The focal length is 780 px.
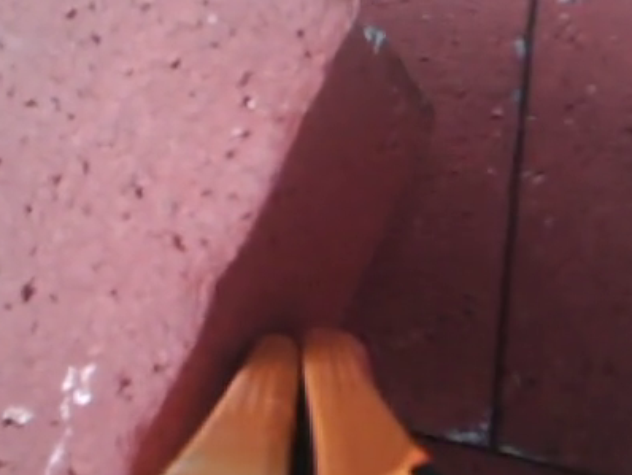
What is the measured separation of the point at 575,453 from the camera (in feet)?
0.548

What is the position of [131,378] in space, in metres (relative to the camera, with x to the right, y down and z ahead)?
(-0.024, 0.019, 0.105)

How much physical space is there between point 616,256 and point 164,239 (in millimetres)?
105

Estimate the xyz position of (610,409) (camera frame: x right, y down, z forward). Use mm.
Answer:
(60, 35, 165)

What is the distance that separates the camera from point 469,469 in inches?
6.91

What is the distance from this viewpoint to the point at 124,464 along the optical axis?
0.104 m

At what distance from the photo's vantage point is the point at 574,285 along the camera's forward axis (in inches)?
6.76

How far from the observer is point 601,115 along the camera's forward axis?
175 millimetres

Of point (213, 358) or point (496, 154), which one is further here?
point (496, 154)

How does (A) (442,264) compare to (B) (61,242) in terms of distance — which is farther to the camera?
(A) (442,264)

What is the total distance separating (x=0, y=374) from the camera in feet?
0.364

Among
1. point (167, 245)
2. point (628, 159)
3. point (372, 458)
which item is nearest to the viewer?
point (372, 458)

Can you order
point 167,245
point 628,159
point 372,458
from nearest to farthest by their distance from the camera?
point 372,458, point 167,245, point 628,159

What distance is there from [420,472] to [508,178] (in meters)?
0.112

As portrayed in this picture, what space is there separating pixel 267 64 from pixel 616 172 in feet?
0.321

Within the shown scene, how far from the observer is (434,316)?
18.3 centimetres

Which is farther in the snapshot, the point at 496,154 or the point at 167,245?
the point at 496,154

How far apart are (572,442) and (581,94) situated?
0.248 ft

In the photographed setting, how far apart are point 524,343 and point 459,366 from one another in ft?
0.050

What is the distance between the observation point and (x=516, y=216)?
17.9 cm

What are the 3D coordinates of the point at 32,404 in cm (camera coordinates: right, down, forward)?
(-3.9, 2.3, 10.9)

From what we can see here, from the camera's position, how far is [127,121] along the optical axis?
0.111 metres

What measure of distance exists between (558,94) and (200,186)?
105mm
